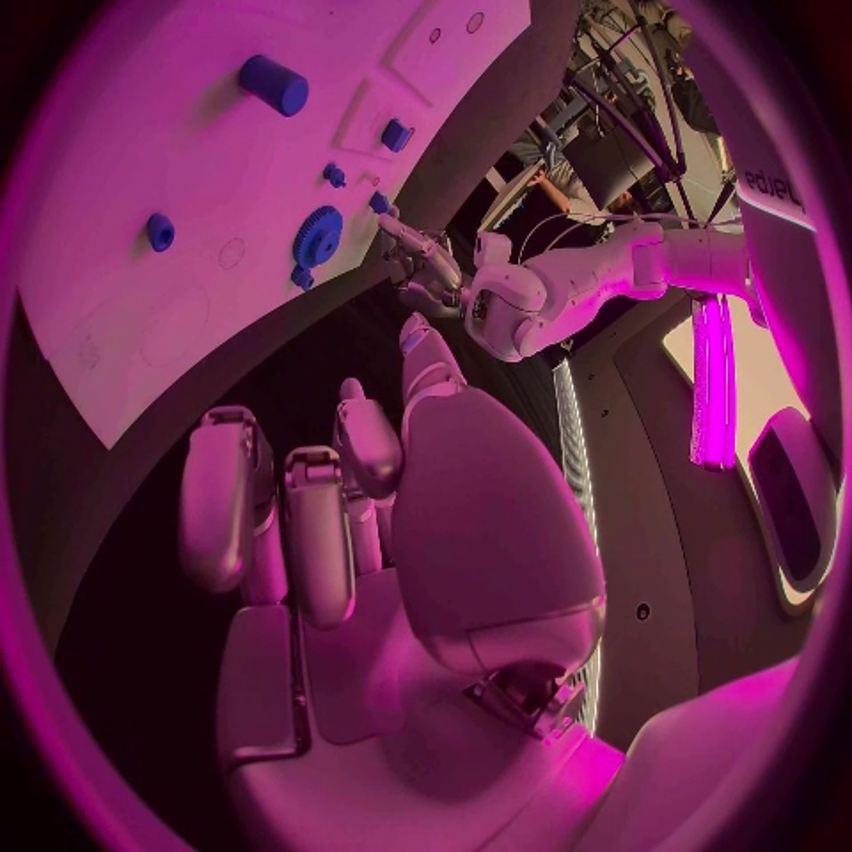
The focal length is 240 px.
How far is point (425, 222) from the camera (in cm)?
49.2
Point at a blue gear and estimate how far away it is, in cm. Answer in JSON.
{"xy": [318, 238], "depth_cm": 20.1}
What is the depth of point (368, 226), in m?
0.298
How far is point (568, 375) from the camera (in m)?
2.458
